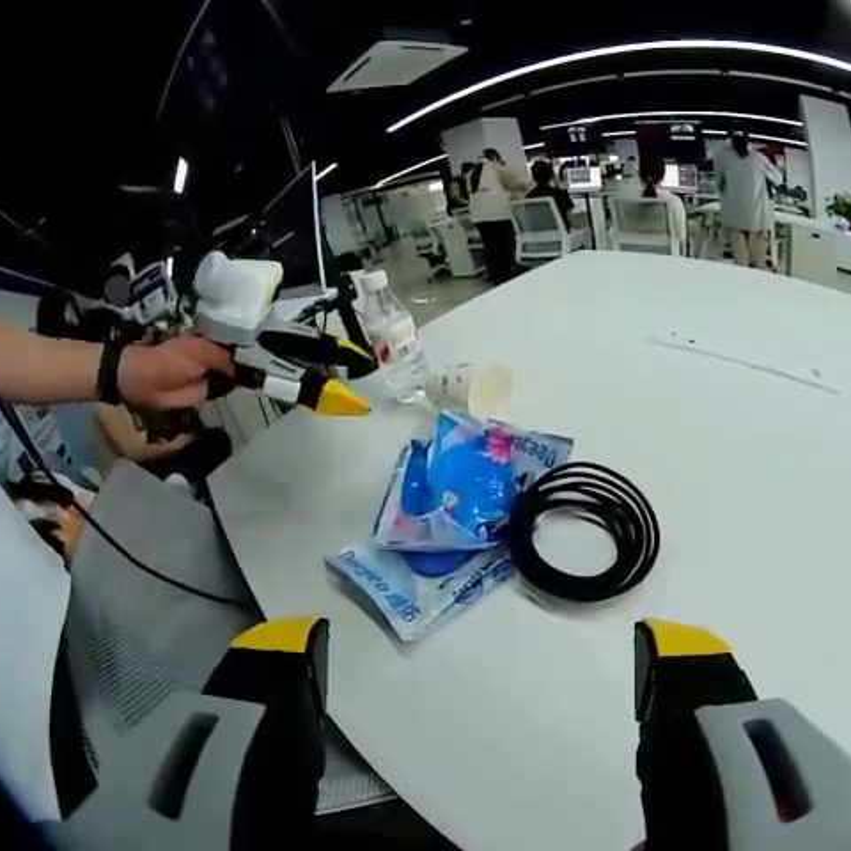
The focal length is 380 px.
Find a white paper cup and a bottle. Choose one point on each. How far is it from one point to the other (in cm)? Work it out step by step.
White paper cup: at (476, 389), depth ≈ 38.8 cm
Bottle: at (389, 323), depth ≈ 42.6 cm
Gap in the image plane ≈ 13.6 cm
Depth gap = 42.6 − 38.8 = 3.8 cm
Straight-line distance = √(gap in the image plane² + depth gap²) = √(13.6² + 3.8²) = 14.1 cm
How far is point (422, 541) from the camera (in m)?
0.265
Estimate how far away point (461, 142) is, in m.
3.969
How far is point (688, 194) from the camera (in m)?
2.289
